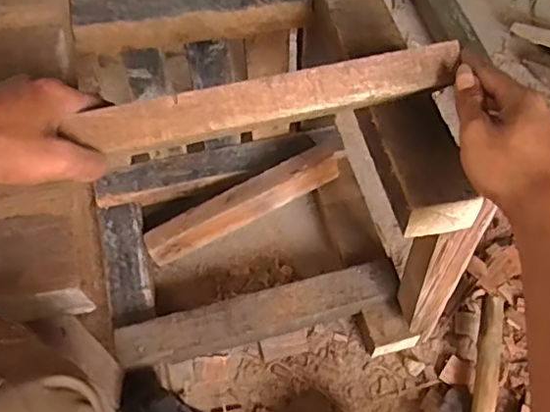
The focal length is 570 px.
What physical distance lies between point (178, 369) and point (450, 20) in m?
0.766

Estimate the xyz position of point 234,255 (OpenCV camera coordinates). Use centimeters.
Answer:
(-5.8, 7.3, 84.6)

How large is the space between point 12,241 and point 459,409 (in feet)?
1.761

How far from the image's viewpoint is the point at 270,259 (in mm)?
835

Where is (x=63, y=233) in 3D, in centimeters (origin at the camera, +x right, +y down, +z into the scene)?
(-15.4, 2.1, 43.5)

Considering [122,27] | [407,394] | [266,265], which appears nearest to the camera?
[122,27]

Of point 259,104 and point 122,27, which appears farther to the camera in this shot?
point 122,27

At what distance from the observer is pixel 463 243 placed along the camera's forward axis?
0.512 meters

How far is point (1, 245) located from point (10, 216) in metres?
0.030

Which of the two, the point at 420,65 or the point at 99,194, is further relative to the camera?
the point at 99,194

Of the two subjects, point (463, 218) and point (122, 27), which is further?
point (122, 27)

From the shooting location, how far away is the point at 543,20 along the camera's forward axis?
1106 mm

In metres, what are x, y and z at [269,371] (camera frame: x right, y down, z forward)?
(-0.006, 0.217, 0.749)

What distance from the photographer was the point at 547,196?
1.080 ft

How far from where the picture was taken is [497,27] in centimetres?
109.8

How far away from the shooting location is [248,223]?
2.812ft

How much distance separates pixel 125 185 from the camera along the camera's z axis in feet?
2.790

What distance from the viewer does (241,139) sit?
878mm

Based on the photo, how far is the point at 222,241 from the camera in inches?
33.73

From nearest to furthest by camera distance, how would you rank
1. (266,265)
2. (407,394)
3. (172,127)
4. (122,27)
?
(172,127), (122,27), (407,394), (266,265)

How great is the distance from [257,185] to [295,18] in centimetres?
25.6

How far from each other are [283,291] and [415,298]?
0.590ft

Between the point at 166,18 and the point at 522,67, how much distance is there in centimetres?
70.6
